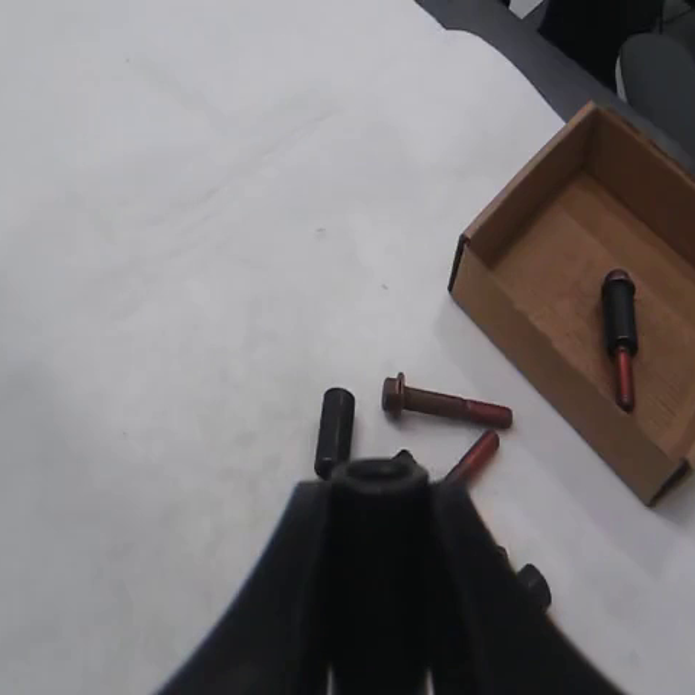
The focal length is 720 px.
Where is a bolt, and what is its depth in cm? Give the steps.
Position in the image: (398, 397)
Opposite edges: (382, 392), (501, 406)
Span in the image = sqrt((501 - 382)^2 + (406 - 392)^2) = 120 px
True span ≈ 5.8 cm
Distance = focal length * true span / span in the image = 720 * 5.8 / 120 = 34.8 cm
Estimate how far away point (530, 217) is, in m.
0.412
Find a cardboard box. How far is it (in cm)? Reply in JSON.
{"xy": [601, 203], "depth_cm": 42.8}
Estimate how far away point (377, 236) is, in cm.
39.5
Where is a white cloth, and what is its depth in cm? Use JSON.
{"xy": [193, 209], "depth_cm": 38.2}
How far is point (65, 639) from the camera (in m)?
0.258
